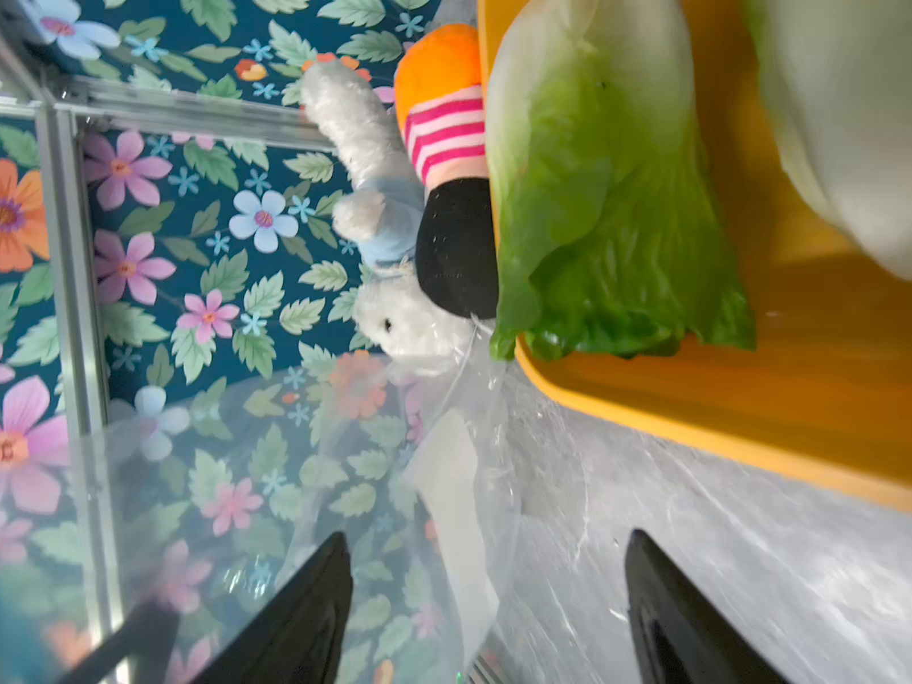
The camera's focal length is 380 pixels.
If a pan meant to centre the yellow tray near (864, 404) went the wrong way, which edge of the view would the yellow tray near (864, 404) drift toward, right or left? right
Were the cabbage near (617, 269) exchanged with an item placed at the very middle of the picture, in which direction, left or right, would the item be carried? right
